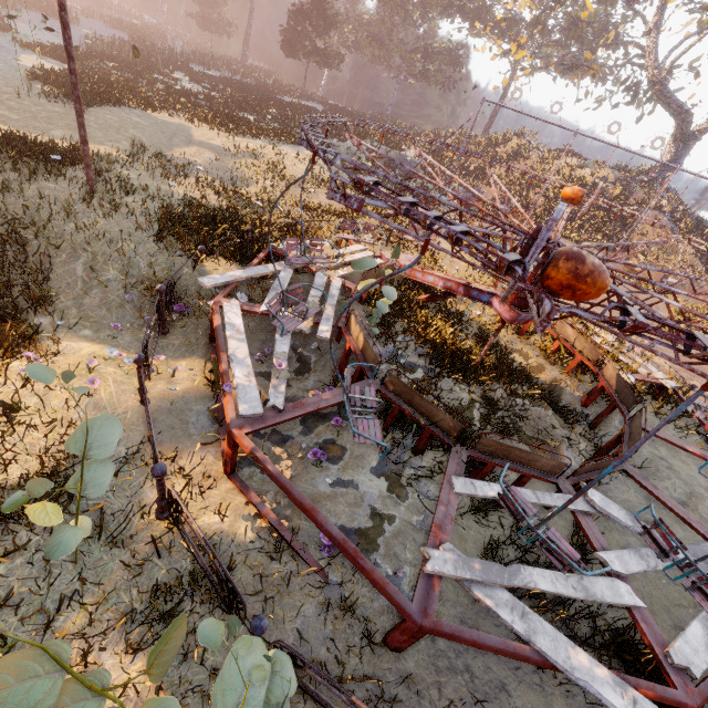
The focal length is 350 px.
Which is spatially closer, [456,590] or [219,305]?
[456,590]

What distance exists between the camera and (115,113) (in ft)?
49.9

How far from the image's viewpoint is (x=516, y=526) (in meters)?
6.22

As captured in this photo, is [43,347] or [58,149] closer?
[43,347]

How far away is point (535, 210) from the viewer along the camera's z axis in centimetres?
2805

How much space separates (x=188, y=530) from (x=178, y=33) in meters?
81.4

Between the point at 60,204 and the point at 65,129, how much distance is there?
653cm

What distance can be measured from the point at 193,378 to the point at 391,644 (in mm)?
5222

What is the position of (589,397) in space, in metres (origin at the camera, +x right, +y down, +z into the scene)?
(6.12, 1.14, 9.22)

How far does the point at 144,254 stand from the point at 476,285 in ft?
25.0

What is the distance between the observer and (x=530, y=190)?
99.3 feet

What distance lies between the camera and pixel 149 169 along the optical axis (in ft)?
39.5

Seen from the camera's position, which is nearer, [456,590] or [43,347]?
[456,590]

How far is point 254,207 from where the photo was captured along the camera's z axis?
490 inches

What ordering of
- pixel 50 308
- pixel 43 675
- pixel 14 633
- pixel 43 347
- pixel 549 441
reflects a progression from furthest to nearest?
pixel 549 441 → pixel 50 308 → pixel 43 347 → pixel 14 633 → pixel 43 675

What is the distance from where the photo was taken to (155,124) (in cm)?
1591

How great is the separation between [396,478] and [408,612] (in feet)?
7.54

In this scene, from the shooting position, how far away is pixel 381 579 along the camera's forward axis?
3902mm

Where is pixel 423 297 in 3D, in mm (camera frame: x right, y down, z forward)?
(2000, -1648, 10242)

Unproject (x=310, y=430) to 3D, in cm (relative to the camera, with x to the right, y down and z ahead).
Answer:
(-80, 142, 652)

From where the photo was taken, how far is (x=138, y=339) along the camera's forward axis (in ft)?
24.0

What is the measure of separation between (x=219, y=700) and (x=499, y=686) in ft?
11.8

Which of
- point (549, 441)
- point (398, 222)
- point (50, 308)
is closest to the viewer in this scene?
point (50, 308)
